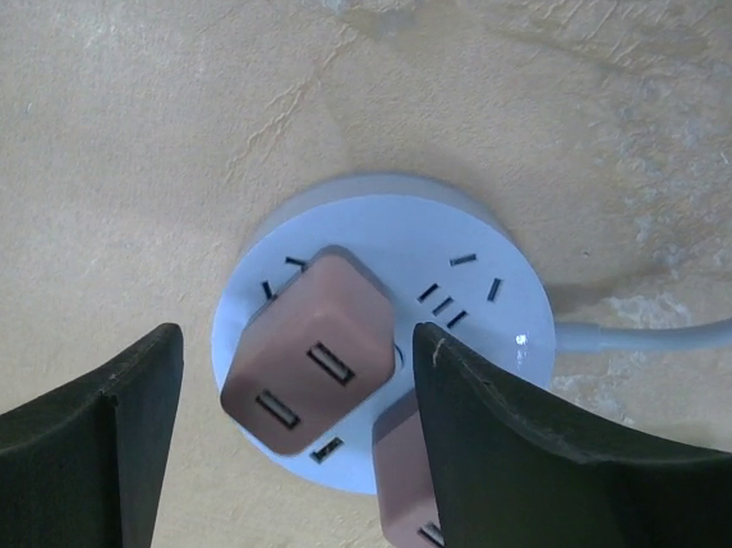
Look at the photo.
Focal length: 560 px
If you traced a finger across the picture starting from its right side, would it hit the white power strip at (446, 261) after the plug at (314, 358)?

no

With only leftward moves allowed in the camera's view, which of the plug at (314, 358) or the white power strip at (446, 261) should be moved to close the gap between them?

the white power strip

